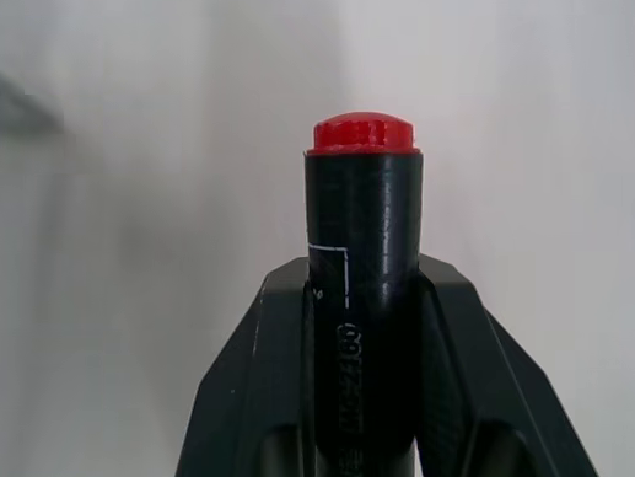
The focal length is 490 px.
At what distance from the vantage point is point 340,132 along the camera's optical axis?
76 mm

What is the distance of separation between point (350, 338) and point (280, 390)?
1.7 cm

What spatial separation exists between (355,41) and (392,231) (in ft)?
0.410

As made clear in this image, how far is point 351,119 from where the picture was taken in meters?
0.076

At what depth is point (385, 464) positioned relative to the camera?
0.253 feet

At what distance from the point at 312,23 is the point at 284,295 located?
140 millimetres

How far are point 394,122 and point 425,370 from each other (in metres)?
0.039

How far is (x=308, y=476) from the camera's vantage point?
63 millimetres

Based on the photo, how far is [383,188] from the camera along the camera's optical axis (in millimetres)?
73

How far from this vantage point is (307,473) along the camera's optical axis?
62 mm

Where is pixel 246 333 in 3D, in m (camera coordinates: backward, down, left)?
(-0.067, 0.013, 0.010)

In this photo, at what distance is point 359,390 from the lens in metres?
0.074

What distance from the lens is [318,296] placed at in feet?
0.253

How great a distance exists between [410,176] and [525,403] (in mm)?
36

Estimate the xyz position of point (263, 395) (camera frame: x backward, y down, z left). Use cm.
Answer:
(-6.1, 1.9, 0.7)

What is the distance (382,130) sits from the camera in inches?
2.96

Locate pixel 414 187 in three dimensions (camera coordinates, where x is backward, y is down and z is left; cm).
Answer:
(-7.6, -0.8, -1.5)
